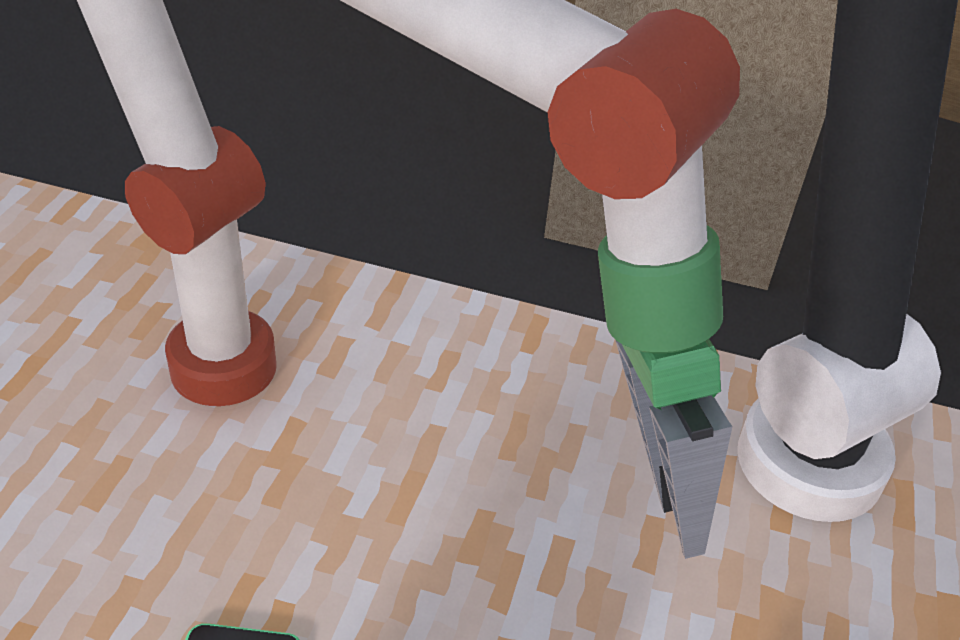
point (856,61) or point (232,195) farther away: point (232,195)
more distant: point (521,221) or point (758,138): point (521,221)
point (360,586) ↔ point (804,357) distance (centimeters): 32.6
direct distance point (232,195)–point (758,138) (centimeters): 162.6
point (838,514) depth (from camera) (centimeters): 72.4
